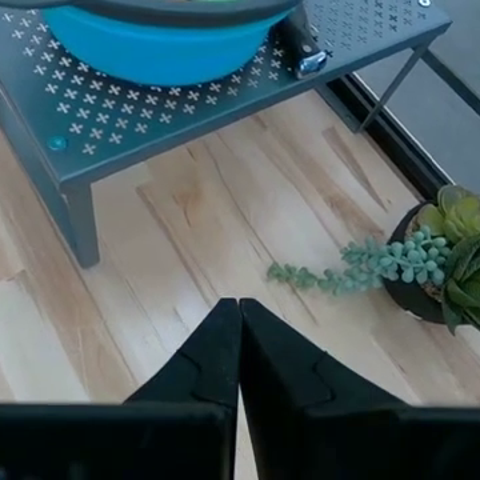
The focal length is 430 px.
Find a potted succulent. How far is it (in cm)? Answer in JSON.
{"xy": [447, 266], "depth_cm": 30.6}
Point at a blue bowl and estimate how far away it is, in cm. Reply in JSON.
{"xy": [146, 54], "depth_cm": 21.1}
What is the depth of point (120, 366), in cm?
32.0
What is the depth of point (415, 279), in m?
0.317
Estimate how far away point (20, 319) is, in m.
0.324
